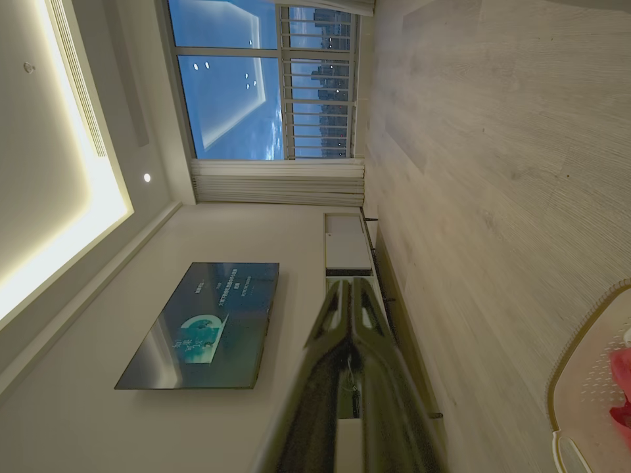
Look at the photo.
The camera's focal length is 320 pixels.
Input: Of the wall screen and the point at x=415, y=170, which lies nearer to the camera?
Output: The point at x=415, y=170.
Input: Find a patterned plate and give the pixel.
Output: Not visible.
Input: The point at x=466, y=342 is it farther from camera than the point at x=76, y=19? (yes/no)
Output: No.
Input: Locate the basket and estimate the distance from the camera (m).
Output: x=576, y=387, 0.45 m
